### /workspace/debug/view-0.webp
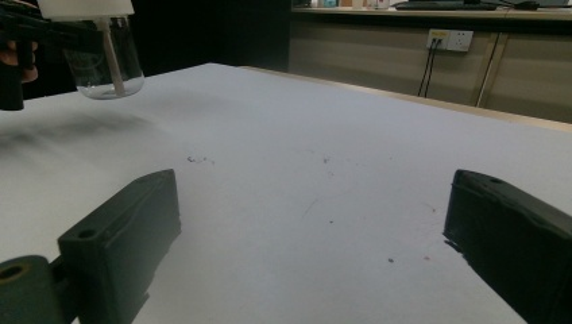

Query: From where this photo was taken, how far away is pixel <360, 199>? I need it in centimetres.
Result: about 22.9 cm
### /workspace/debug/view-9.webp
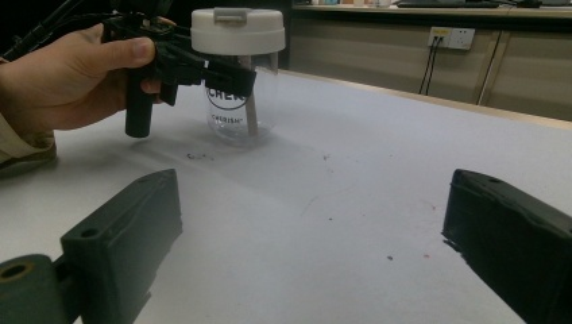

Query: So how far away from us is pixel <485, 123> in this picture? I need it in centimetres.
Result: about 35.4 cm
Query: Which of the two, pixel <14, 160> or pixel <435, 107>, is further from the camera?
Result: pixel <435, 107>
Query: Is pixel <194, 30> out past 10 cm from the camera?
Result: yes
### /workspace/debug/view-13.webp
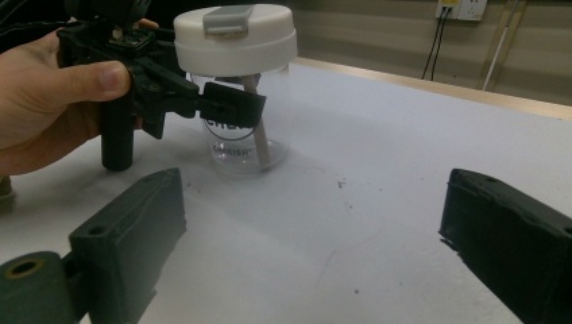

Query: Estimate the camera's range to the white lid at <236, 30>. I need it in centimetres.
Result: about 16.5 cm
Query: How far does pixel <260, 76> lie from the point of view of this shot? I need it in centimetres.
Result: about 18.7 cm
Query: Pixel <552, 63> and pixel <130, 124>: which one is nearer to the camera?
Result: pixel <130, 124>
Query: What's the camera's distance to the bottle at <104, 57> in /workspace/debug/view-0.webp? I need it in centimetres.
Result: about 30.4 cm
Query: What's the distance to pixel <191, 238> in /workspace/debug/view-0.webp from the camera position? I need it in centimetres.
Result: about 19.4 cm
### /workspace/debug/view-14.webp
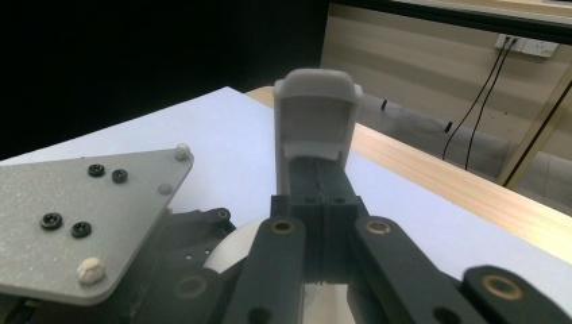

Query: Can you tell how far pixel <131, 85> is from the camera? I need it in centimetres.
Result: about 68.1 cm
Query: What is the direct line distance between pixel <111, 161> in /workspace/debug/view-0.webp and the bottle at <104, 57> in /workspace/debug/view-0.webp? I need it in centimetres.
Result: about 11.2 cm
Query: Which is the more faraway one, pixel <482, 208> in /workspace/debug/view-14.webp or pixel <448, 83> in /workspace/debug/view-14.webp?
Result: pixel <448, 83> in /workspace/debug/view-14.webp
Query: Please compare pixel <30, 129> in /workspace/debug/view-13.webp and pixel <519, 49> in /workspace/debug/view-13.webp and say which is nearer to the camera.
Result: pixel <30, 129> in /workspace/debug/view-13.webp
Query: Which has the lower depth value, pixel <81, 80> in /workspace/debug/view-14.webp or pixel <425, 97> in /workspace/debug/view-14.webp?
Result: pixel <81, 80> in /workspace/debug/view-14.webp
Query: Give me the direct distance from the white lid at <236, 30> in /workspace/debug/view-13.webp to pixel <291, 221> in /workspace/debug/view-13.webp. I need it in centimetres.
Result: about 12.2 cm
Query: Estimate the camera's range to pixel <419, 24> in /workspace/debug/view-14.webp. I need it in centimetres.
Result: about 121.6 cm
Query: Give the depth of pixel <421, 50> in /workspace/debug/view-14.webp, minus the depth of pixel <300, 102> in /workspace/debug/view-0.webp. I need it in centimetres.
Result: 82.7 cm
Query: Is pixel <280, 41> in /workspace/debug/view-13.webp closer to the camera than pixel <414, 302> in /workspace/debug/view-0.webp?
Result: no
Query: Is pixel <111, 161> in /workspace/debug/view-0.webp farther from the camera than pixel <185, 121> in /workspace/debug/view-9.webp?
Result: no
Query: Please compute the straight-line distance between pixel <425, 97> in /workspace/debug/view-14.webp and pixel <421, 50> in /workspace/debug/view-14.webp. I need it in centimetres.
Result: about 21.4 cm
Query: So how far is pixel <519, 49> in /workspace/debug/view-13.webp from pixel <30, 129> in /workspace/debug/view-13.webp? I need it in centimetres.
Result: about 150.2 cm
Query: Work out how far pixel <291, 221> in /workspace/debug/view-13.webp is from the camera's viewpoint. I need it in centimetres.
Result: about 19.4 cm
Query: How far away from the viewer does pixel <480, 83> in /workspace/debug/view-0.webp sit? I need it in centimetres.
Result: about 129.0 cm
